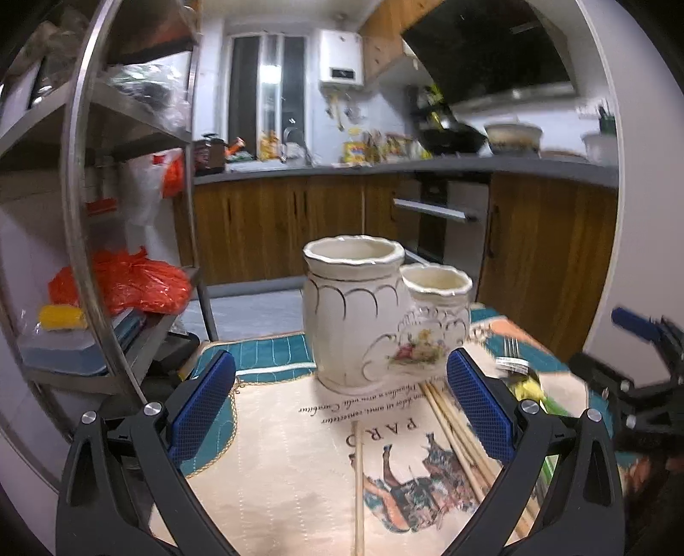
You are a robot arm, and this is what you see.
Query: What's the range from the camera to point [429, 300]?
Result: 23 cm, roughly.
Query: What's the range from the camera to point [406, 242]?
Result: 118 cm, roughly.
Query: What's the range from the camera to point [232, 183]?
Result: 139 cm, roughly.
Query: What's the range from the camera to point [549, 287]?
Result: 48 cm, roughly.
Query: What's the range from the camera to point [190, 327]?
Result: 128 cm, roughly.
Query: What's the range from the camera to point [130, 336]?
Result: 35 cm, roughly.
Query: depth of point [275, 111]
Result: About 187 cm from the camera.
